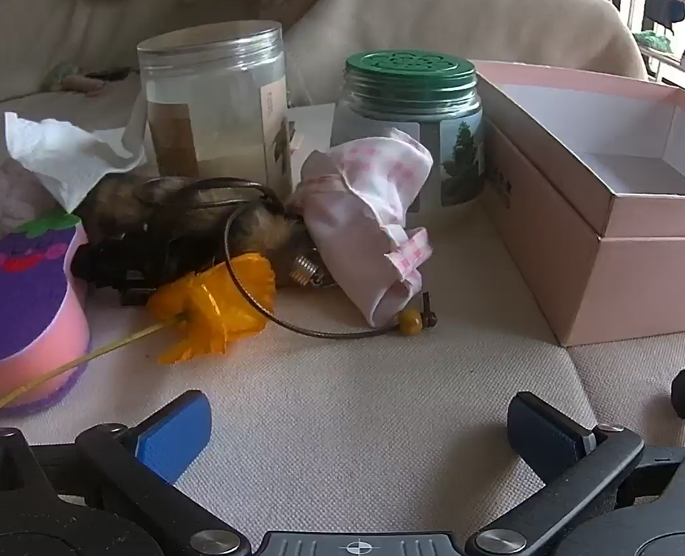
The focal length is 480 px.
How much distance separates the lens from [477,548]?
0.060 meters

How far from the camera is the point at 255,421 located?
0.518 feet

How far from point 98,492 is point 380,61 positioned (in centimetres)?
21.6

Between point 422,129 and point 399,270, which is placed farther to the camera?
point 422,129

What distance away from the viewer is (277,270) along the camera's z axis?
20.1 cm

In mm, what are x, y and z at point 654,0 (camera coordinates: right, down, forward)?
(1584, -1437, 1801)

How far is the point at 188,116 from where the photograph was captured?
8.23 inches

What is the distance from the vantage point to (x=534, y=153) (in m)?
0.194

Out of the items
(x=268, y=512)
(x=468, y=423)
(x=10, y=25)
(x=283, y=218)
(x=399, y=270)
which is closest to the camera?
(x=268, y=512)

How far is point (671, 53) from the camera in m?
1.870

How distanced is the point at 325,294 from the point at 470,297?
0.205ft

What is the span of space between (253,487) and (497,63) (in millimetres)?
291

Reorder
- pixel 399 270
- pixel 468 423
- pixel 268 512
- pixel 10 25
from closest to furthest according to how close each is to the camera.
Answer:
pixel 268 512 < pixel 468 423 < pixel 399 270 < pixel 10 25

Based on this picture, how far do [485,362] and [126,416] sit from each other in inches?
5.28

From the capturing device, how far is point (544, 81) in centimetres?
30.1

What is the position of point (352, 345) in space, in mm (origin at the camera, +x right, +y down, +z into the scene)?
(4, 26, 185)

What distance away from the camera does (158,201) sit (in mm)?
204

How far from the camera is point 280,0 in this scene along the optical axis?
62.0 centimetres

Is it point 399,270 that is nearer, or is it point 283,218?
point 399,270

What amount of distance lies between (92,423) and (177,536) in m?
0.116

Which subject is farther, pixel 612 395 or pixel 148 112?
pixel 148 112

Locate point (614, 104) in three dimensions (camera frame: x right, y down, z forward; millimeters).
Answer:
(204, -132, 309)

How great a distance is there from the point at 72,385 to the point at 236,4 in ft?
2.921
